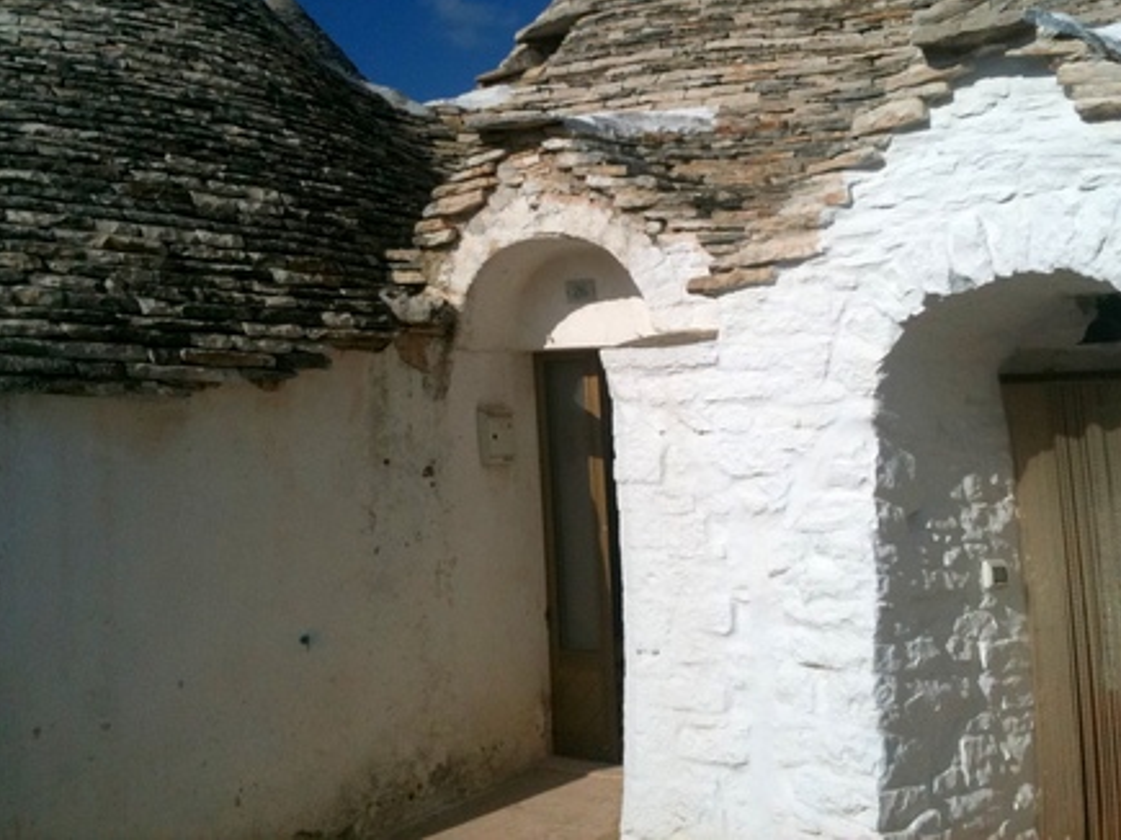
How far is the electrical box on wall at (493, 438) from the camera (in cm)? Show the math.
Edges: (493, 404), (497, 465)
Real size ~ 35.1 cm
Apparent size = sqrt((497 - 493)**2 + (465 - 404)**2) = 61 px
Focal length ~ 1200 px
Depth = focal length * real size / apparent size = 1200 * 35.1 / 61 = 690.5 cm
